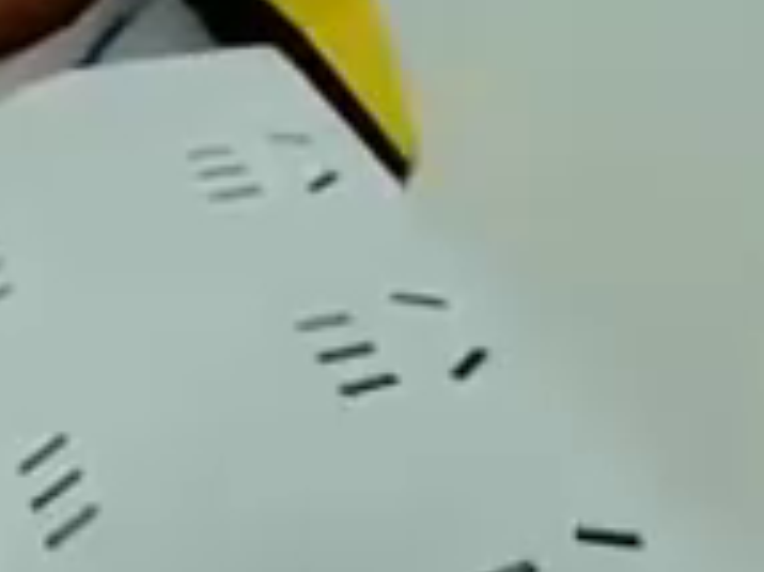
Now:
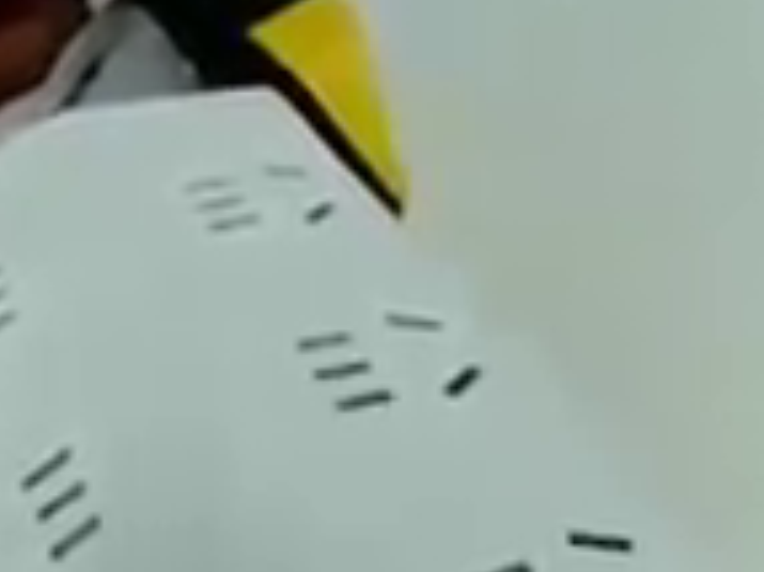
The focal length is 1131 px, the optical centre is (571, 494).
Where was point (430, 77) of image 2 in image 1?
[569, 45]
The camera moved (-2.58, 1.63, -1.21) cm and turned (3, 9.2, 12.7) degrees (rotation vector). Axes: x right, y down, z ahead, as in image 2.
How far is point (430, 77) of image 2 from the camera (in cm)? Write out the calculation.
Same point in image 1: (569, 45)
Lens distortion: too large to triangulate
Depth by eye ≈ 24.8 cm
